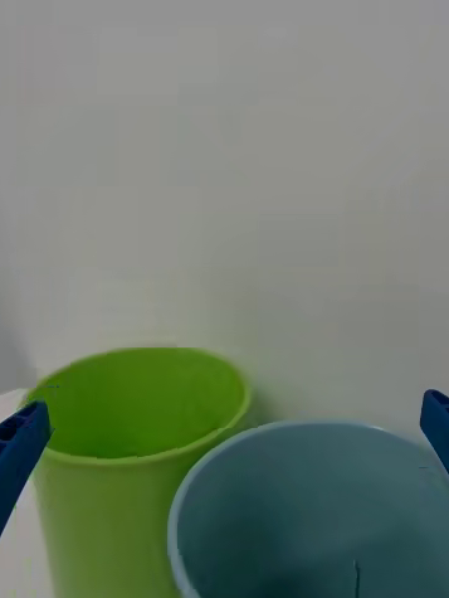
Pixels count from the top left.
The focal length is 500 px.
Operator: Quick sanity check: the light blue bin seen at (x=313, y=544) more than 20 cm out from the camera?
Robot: Yes.
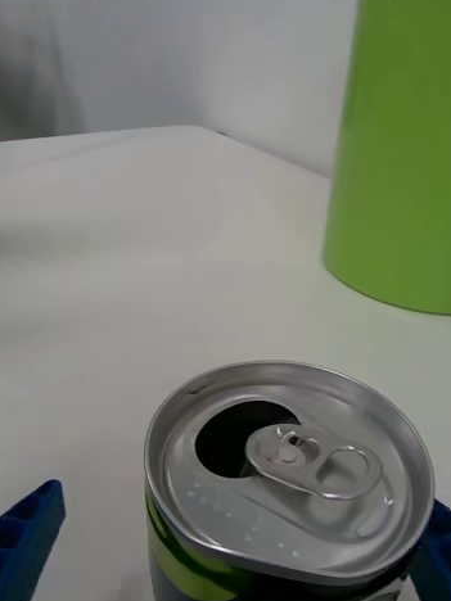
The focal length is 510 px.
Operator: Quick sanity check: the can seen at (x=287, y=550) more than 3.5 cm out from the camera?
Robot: Yes.
